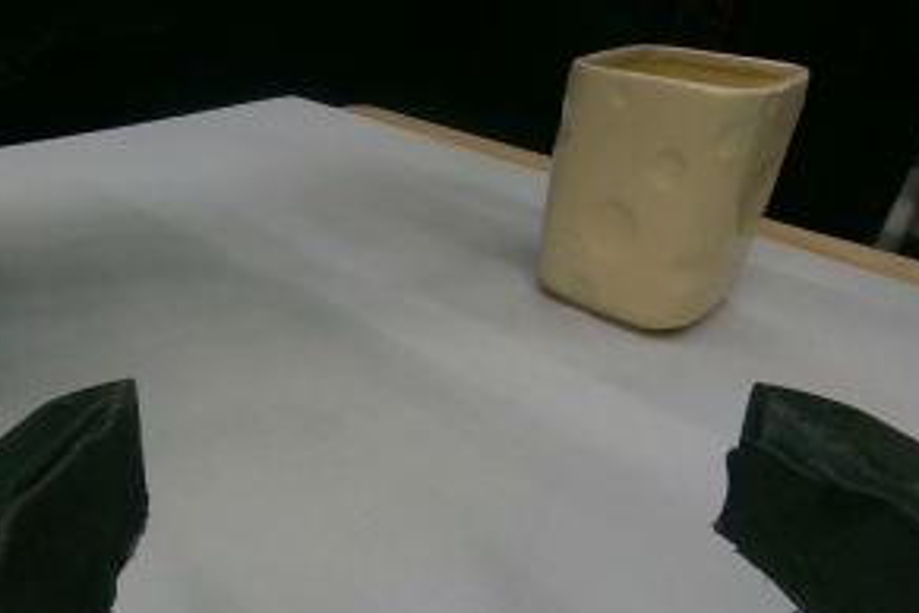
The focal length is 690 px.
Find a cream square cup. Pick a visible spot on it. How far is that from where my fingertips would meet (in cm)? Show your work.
Where the fingertips would meet: at (419, 418), depth ≈ 11.2 cm
Cream square cup: at (680, 118), depth ≈ 26.8 cm
Ahead = object depth - fingertip depth = 26.8 - 11.2 = 15.6 cm
Right of the fingertips ≈ 11.5 cm
Down from the fingertips ≈ -10.9 cm
Straight-line distance = √(ahead² + right² + down²) = √(15.6² + 11.5² + (-10.9)²) = 22.2 cm
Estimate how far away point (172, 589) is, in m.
0.198
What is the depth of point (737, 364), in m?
0.303
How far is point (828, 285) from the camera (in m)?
0.371
